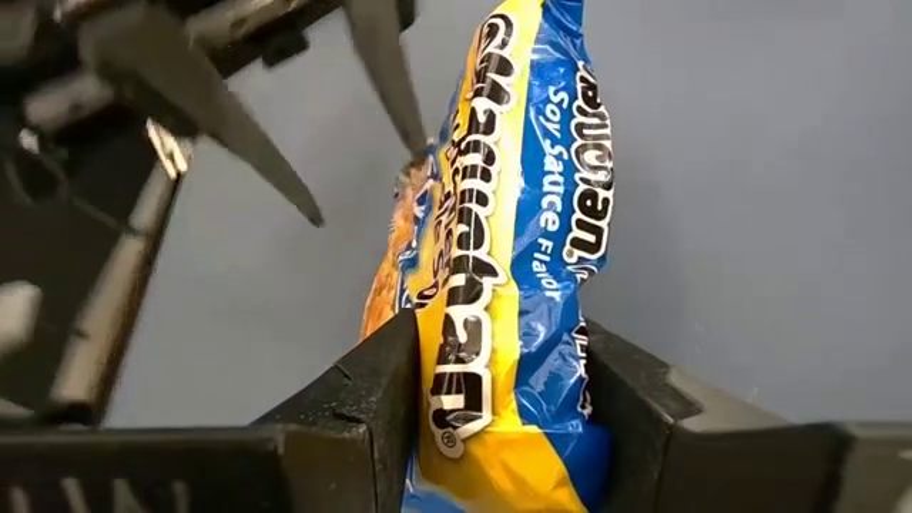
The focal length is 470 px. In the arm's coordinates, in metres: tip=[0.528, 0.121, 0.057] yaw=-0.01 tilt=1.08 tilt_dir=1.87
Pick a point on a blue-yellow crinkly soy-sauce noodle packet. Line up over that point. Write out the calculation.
Blue-yellow crinkly soy-sauce noodle packet: at (508, 244)
Going straight down, the gripper lands at: (499, 335)
Offset right in the picture: about 0.015 m
Offset up in the picture: about 0.002 m
Picture right, in the arm's axes = (cos(yaw), sin(yaw)) = (cos(-0.01), sin(-0.01)) = (1.000, -0.010)
Picture up, in the arm's axes = (-sin(yaw), cos(yaw)) = (0.010, 1.000)
Move = offset right * picture right + offset up * picture up = 0.015 * (1.000, -0.010) + 0.002 * (0.010, 1.000) = (0.015, 0.002) m
Goal = tip + move = (0.528, 0.121) + (0.015, 0.002) = (0.543, 0.123) m
Length of the move = sqrt(0.015^2 + 0.002^2) = 0.015 m
Lined up already (within 0.02 m)? 0.015 < 0.02, so yes
